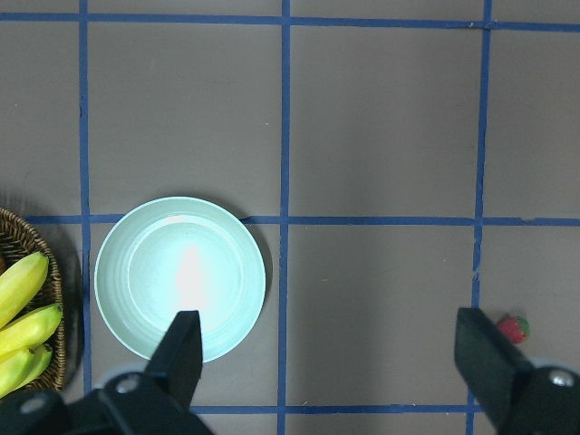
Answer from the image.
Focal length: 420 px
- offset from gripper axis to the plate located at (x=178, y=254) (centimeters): left by 16; down by 8
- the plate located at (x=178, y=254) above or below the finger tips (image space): above
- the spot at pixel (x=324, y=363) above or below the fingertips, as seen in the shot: below
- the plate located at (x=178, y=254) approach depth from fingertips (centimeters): 34
